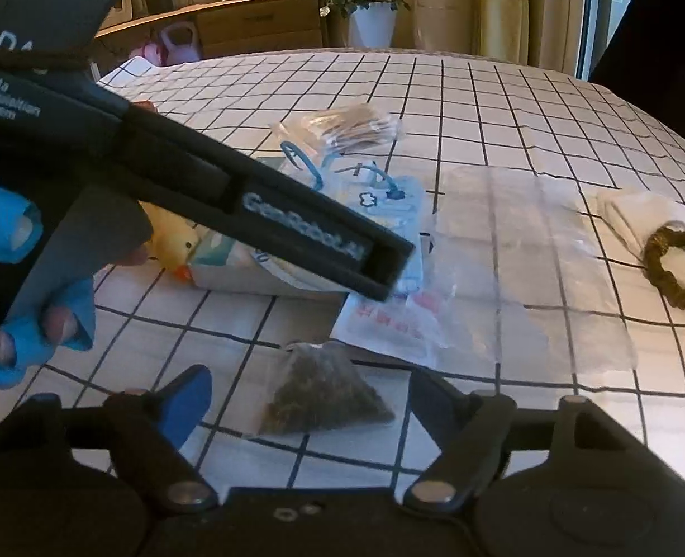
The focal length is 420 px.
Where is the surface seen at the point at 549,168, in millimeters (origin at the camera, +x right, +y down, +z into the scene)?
(179, -94, 317)

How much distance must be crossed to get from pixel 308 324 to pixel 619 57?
0.647m

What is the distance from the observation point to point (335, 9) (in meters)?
1.350

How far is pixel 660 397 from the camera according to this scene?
0.153 m

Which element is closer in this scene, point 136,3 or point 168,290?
point 168,290

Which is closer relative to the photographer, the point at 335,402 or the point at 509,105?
the point at 335,402

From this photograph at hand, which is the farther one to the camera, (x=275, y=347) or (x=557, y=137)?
(x=557, y=137)

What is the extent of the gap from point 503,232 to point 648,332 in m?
0.111

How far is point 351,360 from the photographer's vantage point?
0.180 m

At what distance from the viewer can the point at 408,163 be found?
12.61 inches

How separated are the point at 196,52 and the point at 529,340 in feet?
5.523

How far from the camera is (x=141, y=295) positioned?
8.41 inches

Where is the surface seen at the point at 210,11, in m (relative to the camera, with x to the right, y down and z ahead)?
(-0.501, -1.041, 1.314)

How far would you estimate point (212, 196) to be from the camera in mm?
94

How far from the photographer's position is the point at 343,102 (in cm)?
41.4

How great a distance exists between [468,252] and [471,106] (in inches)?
9.62

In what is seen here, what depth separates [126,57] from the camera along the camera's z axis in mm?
1408

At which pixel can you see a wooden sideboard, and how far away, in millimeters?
(255,20), 1364 millimeters
